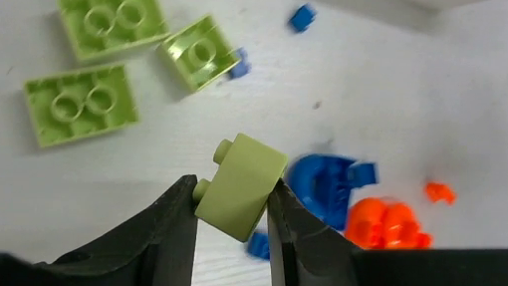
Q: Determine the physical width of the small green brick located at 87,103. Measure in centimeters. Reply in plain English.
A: The width of the small green brick located at 87,103 is 3.2 centimeters.
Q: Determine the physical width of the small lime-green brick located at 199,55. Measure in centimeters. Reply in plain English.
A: The width of the small lime-green brick located at 199,55 is 3.3 centimeters.
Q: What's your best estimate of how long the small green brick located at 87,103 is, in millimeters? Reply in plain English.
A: Judging from the image, the small green brick located at 87,103 is about 46 millimeters long.
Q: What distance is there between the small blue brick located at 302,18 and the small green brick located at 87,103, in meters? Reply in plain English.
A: The vector from the small blue brick located at 302,18 to the small green brick located at 87,103 has a length of 0.143 meters.
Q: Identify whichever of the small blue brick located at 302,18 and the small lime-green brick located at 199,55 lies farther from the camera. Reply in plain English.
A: Comparing the small lime-green brick located at 199,55 and the small blue brick located at 302,18, the more distant object is the small blue brick.
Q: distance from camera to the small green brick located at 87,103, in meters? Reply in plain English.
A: The camera sees the small green brick located at 87,103 at a depth of 0.187 meters.
